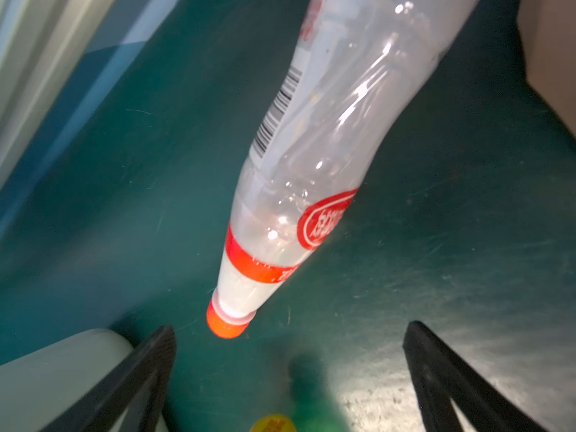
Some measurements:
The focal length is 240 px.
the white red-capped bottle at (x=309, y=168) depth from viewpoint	10.1 cm.
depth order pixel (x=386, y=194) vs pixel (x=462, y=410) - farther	Pixel (x=386, y=194).
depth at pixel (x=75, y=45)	12.8 cm.
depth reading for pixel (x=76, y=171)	27.0 cm.
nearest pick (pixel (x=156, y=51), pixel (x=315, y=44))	Pixel (x=315, y=44).
